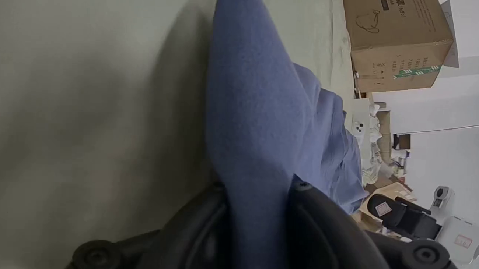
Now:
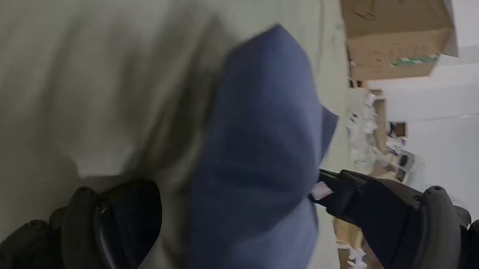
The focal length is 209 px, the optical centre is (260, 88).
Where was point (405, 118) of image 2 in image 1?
[409, 130]
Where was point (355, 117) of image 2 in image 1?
[360, 126]
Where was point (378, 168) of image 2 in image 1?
[382, 178]
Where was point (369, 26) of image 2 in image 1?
[372, 39]
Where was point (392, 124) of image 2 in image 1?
[396, 137]
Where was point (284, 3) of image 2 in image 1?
[302, 18]
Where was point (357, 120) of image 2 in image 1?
[362, 129]
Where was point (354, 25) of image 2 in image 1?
[358, 37]
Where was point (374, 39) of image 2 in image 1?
[378, 51]
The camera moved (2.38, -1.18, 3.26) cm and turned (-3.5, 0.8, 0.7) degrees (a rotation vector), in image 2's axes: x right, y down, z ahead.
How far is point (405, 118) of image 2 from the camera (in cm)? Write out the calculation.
Match in image 1: (409, 130)
Lens distortion: too large to triangulate
Depth ≈ 251.1 cm
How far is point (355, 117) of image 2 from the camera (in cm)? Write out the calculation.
Match in image 1: (360, 126)
Lens distortion: too large to triangulate
Depth ≈ 70.1 cm
